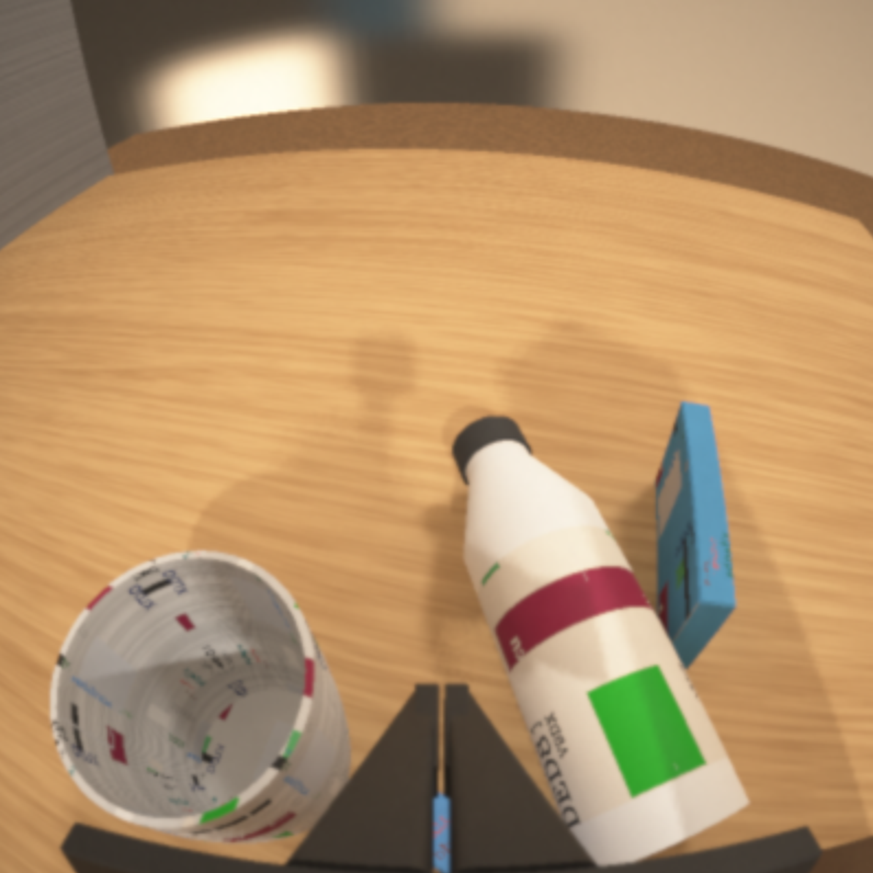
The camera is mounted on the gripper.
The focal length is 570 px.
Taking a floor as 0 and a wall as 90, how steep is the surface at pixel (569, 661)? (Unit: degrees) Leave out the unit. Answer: 29
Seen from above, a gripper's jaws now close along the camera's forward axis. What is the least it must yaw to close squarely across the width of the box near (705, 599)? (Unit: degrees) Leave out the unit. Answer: 77
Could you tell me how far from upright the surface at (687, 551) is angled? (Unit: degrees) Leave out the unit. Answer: 2
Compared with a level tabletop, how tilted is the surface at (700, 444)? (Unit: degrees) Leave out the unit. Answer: 1
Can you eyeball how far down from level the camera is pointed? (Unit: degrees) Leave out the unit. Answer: 44
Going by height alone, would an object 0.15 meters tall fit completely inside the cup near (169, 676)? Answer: No.
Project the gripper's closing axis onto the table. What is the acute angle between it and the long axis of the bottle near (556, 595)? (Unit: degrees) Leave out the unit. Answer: 74
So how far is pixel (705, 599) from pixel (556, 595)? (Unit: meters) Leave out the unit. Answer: 0.05
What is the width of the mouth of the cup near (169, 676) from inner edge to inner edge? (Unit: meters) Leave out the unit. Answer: 0.07
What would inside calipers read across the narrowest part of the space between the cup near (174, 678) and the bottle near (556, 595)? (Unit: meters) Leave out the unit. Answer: 0.05
